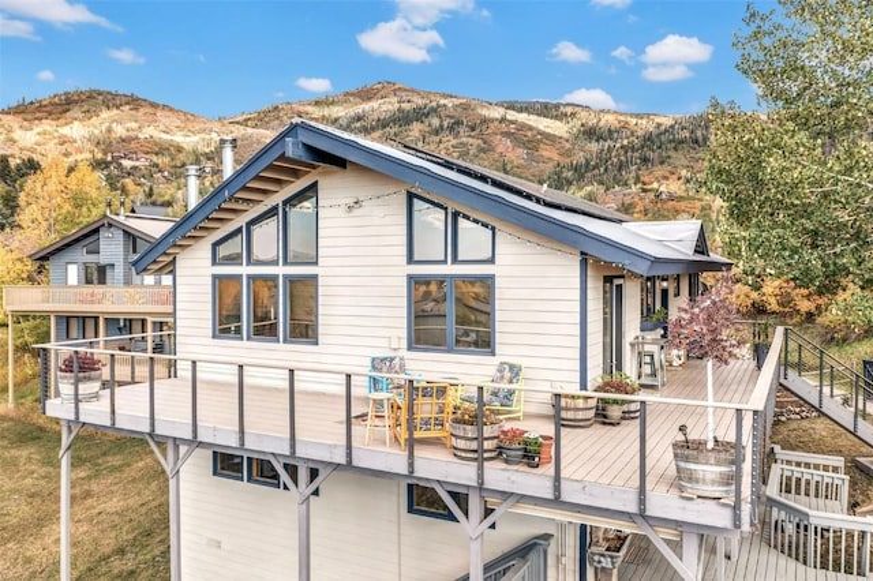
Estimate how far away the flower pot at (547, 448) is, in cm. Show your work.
Edges: (547, 435), (545, 464)
Real span ≈ 29.0 cm
Apparent span = √((547 − 545)² + (464 − 435)²) = 29 px
Focal length ≈ 640 px
Depth = focal length × real span / apparent span = 640 × 29.0 / 29 = 640.0 cm
